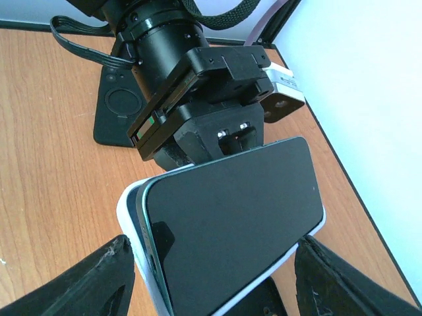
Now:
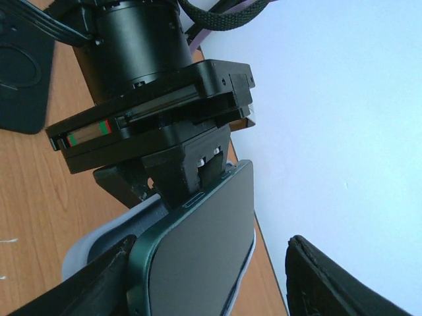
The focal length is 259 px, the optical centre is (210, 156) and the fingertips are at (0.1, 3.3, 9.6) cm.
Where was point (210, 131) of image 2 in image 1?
[230, 109]
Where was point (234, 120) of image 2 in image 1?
[254, 96]
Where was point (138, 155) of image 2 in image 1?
[171, 133]
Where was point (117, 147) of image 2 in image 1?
[159, 132]
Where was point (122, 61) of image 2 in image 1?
[156, 70]
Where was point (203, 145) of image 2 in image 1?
[222, 119]
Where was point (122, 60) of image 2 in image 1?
[156, 69]
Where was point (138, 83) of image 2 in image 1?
[163, 81]
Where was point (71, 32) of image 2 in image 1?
[123, 61]
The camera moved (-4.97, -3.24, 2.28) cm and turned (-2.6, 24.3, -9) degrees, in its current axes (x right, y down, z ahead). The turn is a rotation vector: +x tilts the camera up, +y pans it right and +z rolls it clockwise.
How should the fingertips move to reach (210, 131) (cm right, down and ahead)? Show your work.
In image 1: (230, 109)
Lens distortion: small
Corrected for the turn = (230, 109) rotated by (2.6, -24.3, 9) degrees = (125, 89)
Parallax in x = 125 − 210 = -85 px
Pixels from centre = 125 − 210 = -85 px
Depth = (focal length × move right − pixels from centre × move ahead) ÷ parallax = (259 × (-4.97) − (-85) × 2.28) ÷ (-85) = (-1287.23 − (-193.8)) ÷ (-85) = -1093.43 ÷ (-85) = 12.9 cm
Right of the camera = (x − centre x) × depth ÷ focal length = (210 − 210) × 12.9 ÷ 259 = 0.0 cm
Down from the camera = (y − centre y) × depth ÷ focal length = (131 − 156) × 12.9 ÷ 259 = -1.2 cm
Offset = (right, down, depth) − fingertips = (0.0, -1.2, 12.9) − (0.1, 3.3, 9.6) = (-0.1, -4.5, 3.3) cm
Between the fingers? no
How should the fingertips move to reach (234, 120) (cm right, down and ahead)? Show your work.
In image 1: (254, 96)
Lens distortion: small
Corrected for the turn = (254, 96) rotated by (2.6, -24.3, 9) degrees = (153, 82)
Parallax in x = 153 − 234 = -81 px
Pixels from centre = 153 − 210 = -57 px
Depth = (focal length × move right − pixels from centre × move ahead) ÷ parallax = (259 × (-4.97) − (-57) × 2.28) ÷ (-81) = (-1287.23 − (-129.96)) ÷ (-81) = -1157.27 ÷ (-81) = 14.3 cm
Right of the camera = (x − centre x) × depth ÷ focal length = (234 − 210) × 14.3 ÷ 259 = 1.3 cm
Down from the camera = (y − centre y) × depth ÷ focal length = (120 − 156) × 14.3 ÷ 259 = -2.0 cm
Offset = (right, down, depth) − fingertips = (1.3, -2.0, 14.3) − (0.1, 3.3, 9.6) = (1.2, -5.3, 4.7) cm
Between the fingers? no
